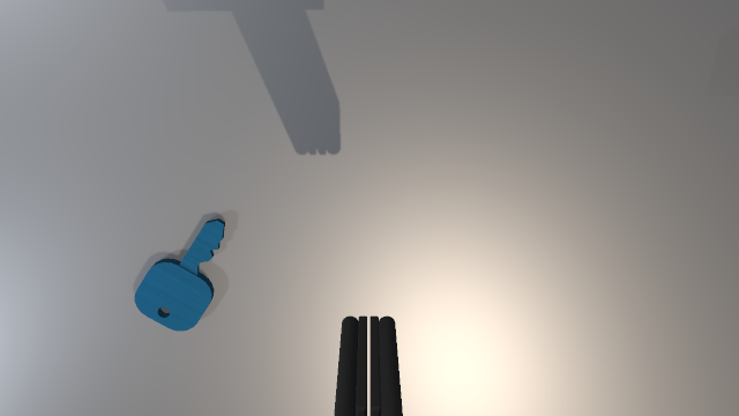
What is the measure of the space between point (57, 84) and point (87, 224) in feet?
0.144

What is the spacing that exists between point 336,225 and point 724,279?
0.132 metres

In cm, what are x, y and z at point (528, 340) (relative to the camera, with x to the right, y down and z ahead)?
(5.5, 4.6, 19.2)

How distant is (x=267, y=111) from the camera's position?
16.5 centimetres

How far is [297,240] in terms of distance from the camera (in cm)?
17.9

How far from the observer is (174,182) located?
17.2 centimetres

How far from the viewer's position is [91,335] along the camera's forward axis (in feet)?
0.620

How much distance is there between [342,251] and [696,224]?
115 millimetres

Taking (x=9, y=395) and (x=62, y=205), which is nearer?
(x=62, y=205)

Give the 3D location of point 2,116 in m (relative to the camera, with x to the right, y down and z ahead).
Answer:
(-0.109, -0.027, 0.164)

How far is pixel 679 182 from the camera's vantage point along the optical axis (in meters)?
0.174

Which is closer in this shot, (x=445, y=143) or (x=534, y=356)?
(x=445, y=143)

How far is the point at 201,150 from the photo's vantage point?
0.169 meters

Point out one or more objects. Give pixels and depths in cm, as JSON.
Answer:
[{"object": "key", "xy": [181, 283], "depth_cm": 18.0}]

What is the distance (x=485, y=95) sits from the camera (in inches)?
6.47

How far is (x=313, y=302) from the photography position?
186 millimetres

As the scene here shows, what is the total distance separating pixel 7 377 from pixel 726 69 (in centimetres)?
25.5
